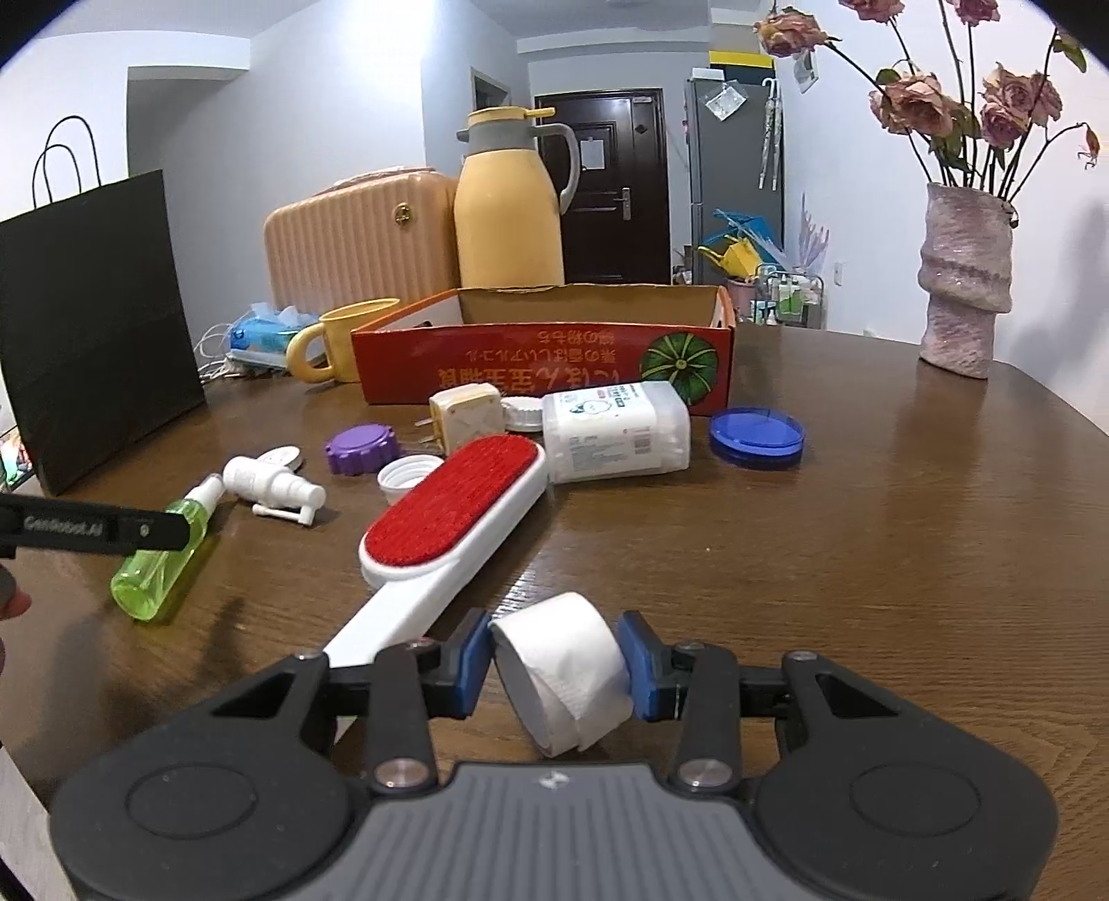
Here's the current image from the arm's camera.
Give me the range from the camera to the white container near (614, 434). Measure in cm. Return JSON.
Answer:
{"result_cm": 28.2}
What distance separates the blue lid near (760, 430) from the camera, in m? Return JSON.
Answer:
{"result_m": 0.320}
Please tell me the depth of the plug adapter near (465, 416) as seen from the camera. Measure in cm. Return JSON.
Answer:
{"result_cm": 33.3}
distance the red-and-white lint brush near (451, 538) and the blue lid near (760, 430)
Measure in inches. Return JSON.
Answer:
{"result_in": 8.5}
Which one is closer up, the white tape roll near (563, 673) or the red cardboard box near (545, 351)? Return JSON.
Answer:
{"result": "white tape roll"}
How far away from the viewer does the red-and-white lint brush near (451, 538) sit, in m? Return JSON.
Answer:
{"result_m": 0.216}
